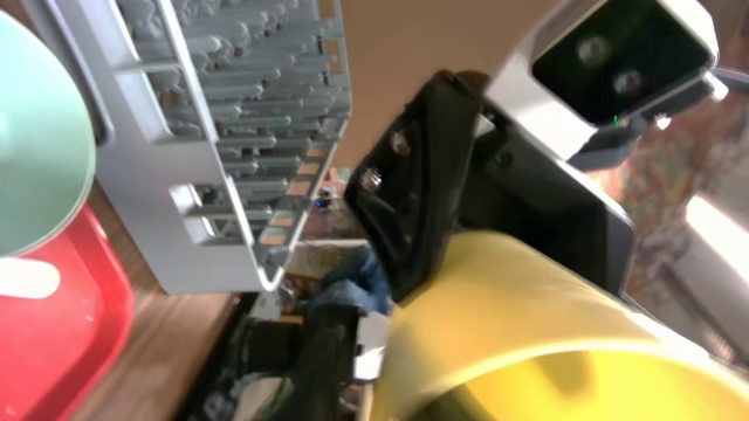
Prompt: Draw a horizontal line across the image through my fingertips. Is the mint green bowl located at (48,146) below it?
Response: no

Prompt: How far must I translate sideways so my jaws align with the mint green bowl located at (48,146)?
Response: left by 19 centimetres

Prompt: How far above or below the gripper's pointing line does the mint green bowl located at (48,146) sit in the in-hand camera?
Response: up by 1 centimetre

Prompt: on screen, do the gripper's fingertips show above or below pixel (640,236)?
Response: below

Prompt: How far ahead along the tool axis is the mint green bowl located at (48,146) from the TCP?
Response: 14 centimetres

